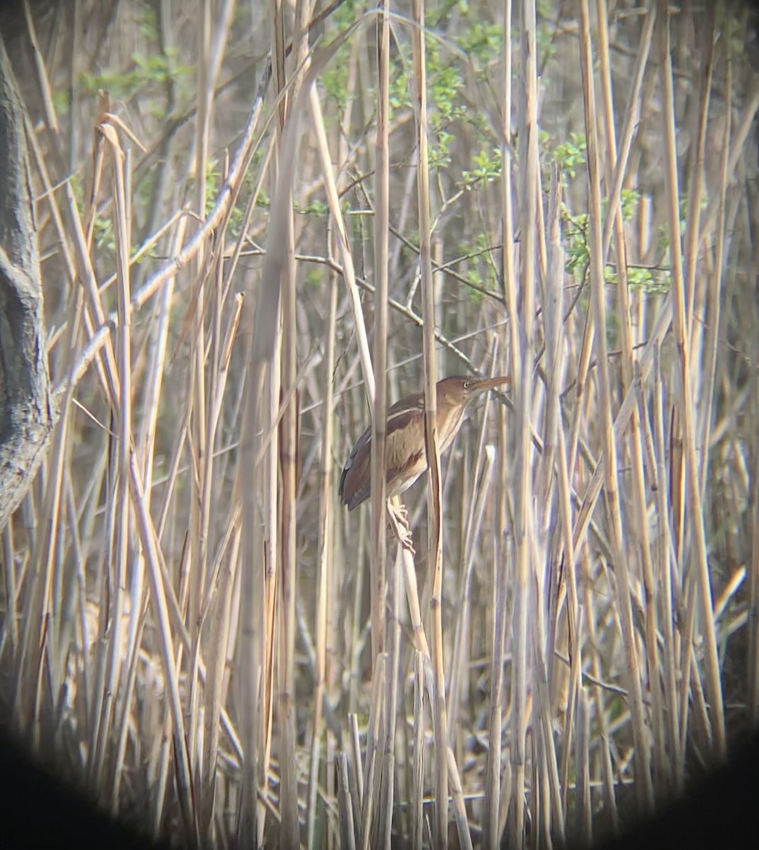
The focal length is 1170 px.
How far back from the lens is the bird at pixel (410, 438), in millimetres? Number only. 1534
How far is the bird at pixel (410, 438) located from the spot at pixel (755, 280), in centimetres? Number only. 47.5
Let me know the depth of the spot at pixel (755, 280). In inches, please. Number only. 55.9
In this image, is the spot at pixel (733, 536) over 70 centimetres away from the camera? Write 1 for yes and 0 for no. 1
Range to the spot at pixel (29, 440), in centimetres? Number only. 104.0
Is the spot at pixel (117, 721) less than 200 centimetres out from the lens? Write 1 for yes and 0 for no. 1
